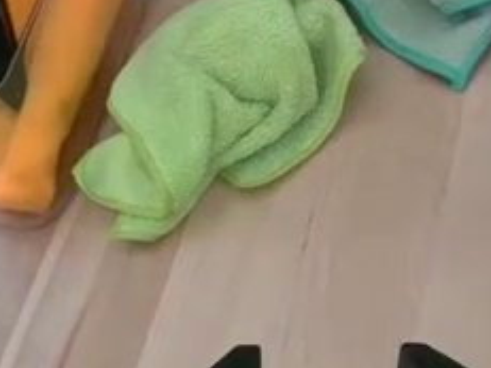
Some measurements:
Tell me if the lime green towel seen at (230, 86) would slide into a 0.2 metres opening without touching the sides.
yes
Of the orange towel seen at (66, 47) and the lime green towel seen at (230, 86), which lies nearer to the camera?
the lime green towel
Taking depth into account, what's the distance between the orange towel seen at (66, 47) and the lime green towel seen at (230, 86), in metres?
0.138 metres
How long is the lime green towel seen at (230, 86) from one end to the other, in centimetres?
17.9 centimetres
